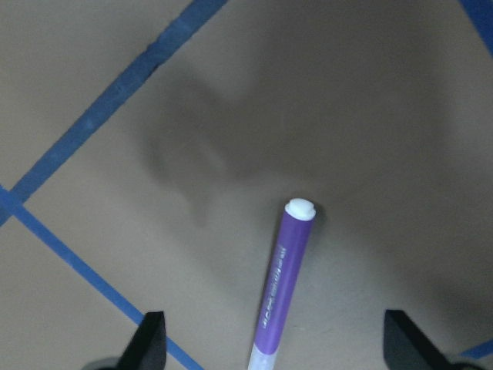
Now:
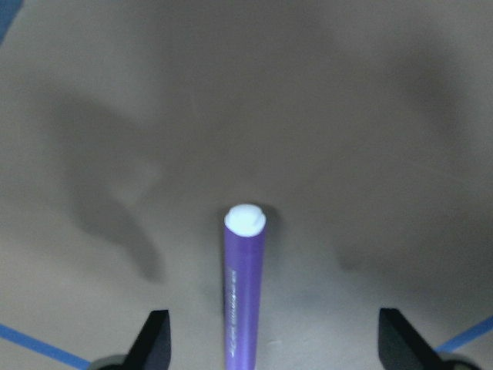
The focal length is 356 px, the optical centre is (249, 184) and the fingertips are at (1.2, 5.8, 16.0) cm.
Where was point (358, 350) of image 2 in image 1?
[368, 351]
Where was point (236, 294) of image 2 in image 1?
[281, 268]
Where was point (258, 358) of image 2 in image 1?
[283, 336]
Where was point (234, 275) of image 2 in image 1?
[283, 251]
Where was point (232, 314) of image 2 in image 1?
[273, 287]
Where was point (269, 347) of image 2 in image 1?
[293, 332]
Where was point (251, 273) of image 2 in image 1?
[296, 253]
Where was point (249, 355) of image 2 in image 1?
[278, 328]
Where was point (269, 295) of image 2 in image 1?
[303, 282]
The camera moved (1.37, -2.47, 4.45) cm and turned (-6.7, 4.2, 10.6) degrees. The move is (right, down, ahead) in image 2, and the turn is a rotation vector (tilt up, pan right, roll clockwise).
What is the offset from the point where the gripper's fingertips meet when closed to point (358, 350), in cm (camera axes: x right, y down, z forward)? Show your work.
Match in image 1: (368, 351)
Lens distortion: small
With the camera's turn undone = (368, 351) rotated by (6.7, -4.2, -10.6) degrees = (358, 279)
Shift in y = 279 − 350 = -71 px
Pixels from centre = 279 − 184 = 95 px
Depth = (focal length × move down − pixels from centre × move ahead) ÷ shift = (356 × (-2.47) − 95 × 4.45) ÷ (-71) = (-879.32 − 422.75) ÷ (-71) = -1302.07 ÷ (-71) = 18.3 cm
Right of the camera = (x − centre x) × depth ÷ focal length = (358 − 249) × 18.3 ÷ 356 = 5.6 cm
Down from the camera = (y − centre y) × depth ÷ focal length = (350 − 184) × 18.3 ÷ 356 = 8.5 cm
From the fingertips = (right, down, depth) − fingertips = (5.6, 8.5, 18.3) − (1.2, 5.8, 16.0) = (4.4, 2.7, 2.3) cm
Between the fingers? no
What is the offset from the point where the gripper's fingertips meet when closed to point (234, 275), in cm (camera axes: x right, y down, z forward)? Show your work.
Match in image 1: (283, 251)
Lens distortion: small
With the camera's turn undone = (283, 251) rotated by (6.7, -4.2, -10.6) degrees = (264, 204)
Shift in y = 204 − 275 = -71 px
Pixels from centre = 204 − 184 = 20 px
Depth = (focal length × move down − pixels from centre × move ahead) ÷ shift = (356 × (-2.47) − 20 × 4.45) ÷ (-71) = (-879.32 − 89) ÷ (-71) = -968.32 ÷ (-71) = 13.6 cm
Right of the camera = (x − centre x) × depth ÷ focal length = (234 − 249) × 13.6 ÷ 356 = -0.6 cm
Down from the camera = (y − centre y) × depth ÷ focal length = (275 − 184) × 13.6 ÷ 356 = 3.5 cm
From the fingertips = (right, down, depth) − fingertips = (-0.6, 3.5, 13.6) − (1.2, 5.8, 16.0) = (-1.8, -2.3, -2.4) cm
Between the fingers? no
